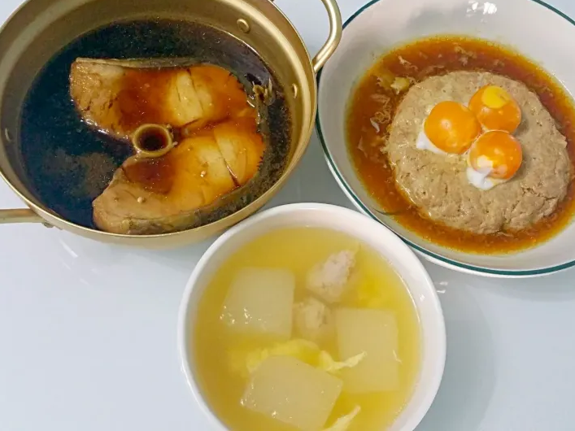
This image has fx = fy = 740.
<question>How wide must the gripper open to fit around the translucent melon piece at [373, 347]?</question>
<answer>Roughly 3.1 centimetres</answer>
<question>What's the minimum gripper opening that fits around the steamed minced pork at [449, 170]?</question>
<answer>Roughly 11.8 centimetres</answer>
<question>How long is it, the translucent melon piece at [373, 347]?</question>
<answer>Roughly 4.4 centimetres</answer>
